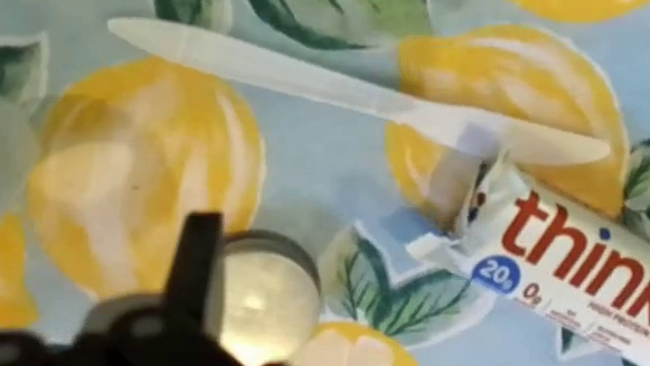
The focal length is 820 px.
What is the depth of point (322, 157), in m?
0.247
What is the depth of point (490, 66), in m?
0.242
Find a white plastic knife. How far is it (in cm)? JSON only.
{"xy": [473, 131], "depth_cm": 24.8}
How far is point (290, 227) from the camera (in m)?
0.255
